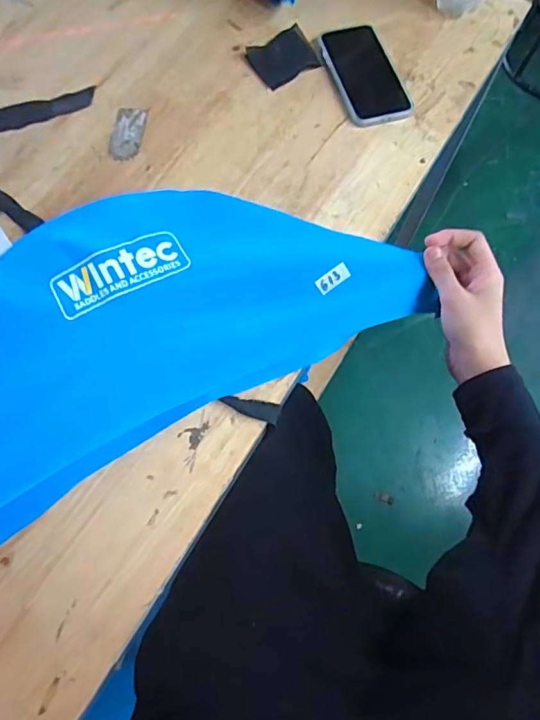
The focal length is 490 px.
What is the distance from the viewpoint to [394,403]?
1.254 meters

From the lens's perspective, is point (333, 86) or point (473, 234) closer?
point (473, 234)

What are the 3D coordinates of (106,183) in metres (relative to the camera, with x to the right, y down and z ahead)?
(-0.174, -0.187, 0.517)

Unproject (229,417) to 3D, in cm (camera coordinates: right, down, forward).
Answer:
(-3.6, 5.1, 43.4)

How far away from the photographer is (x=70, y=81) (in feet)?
1.831

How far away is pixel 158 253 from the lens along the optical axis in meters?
0.463

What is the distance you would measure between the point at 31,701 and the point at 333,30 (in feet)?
2.431

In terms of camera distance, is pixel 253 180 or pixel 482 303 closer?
pixel 482 303

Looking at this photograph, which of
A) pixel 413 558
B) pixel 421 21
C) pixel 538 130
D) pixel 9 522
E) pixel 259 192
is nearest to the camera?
pixel 9 522

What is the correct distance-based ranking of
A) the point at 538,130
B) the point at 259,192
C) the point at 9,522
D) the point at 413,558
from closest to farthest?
the point at 9,522 < the point at 259,192 < the point at 413,558 < the point at 538,130

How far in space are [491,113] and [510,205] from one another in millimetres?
408

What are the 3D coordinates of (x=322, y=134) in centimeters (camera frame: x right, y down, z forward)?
(6.0, -25.4, 55.0)

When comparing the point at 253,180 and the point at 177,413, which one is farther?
the point at 253,180

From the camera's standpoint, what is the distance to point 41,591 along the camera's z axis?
15.00 inches

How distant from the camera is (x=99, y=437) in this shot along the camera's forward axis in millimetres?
438

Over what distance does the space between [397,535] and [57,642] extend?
3.048 feet

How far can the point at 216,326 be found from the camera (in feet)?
1.523

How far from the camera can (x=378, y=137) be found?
557 mm

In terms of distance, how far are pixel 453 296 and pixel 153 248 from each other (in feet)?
0.921

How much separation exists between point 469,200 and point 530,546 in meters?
1.380

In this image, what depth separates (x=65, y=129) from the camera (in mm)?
539

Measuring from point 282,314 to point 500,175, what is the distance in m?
1.397

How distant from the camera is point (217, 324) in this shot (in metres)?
0.464
